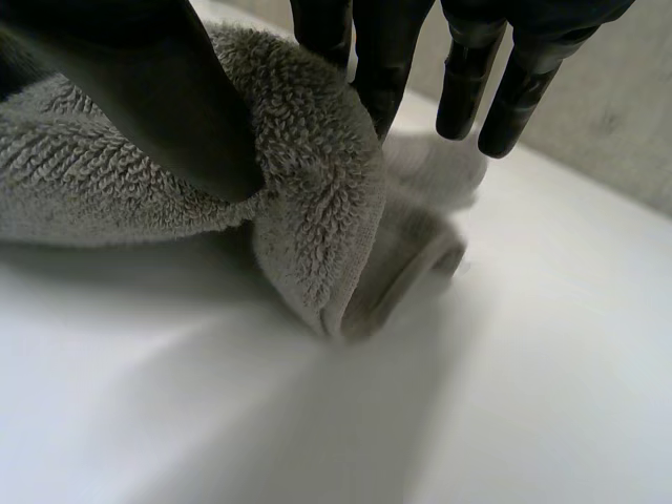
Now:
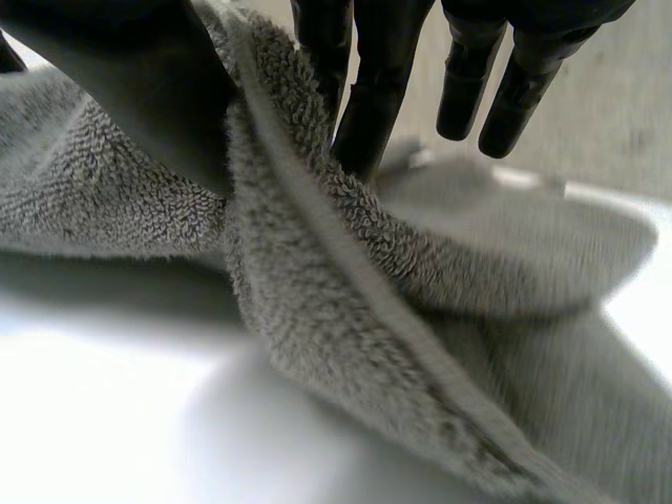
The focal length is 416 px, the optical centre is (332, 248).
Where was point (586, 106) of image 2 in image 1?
[569, 74]
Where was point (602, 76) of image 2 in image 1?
[593, 43]
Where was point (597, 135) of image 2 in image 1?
[572, 108]
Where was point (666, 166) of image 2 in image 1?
[626, 154]
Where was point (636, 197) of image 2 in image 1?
[589, 180]
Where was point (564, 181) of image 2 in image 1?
[528, 148]
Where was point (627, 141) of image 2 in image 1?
[598, 120]
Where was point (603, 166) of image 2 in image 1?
[568, 141]
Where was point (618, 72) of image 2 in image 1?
[611, 43]
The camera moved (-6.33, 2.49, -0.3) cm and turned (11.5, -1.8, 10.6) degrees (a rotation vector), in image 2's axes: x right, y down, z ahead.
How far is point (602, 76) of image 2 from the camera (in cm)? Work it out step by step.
Same point in image 1: (593, 43)
Lens distortion: small
Without the rotation = (593, 43) rotated by (-11.5, 1.8, -10.6) degrees = (556, 94)
Disparity in x = 556 - 602 = -46 px
Pixels from centre = 556 - 332 = 224 px
Depth = (focal length × move right - pixels from centre × move ahead) / disparity = (416 × (-6.33) - 224 × (-0.3)) / (-46) = (-2633.28 - (-67.2)) / (-46) = -2566.08 / (-46) = 55.8 cm
